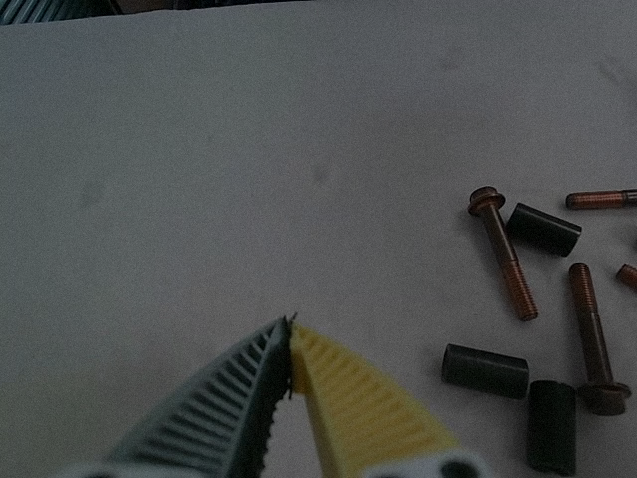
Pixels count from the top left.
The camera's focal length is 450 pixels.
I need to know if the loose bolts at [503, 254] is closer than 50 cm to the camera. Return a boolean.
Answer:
true
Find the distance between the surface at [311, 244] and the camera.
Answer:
25.3 cm
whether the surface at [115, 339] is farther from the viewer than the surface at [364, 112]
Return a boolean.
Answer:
false
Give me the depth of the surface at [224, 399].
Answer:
9.4 cm
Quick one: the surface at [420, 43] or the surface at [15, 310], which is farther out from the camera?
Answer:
the surface at [420, 43]
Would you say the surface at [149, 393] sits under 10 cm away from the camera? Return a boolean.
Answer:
false
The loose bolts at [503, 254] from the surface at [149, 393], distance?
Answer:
18.8 cm
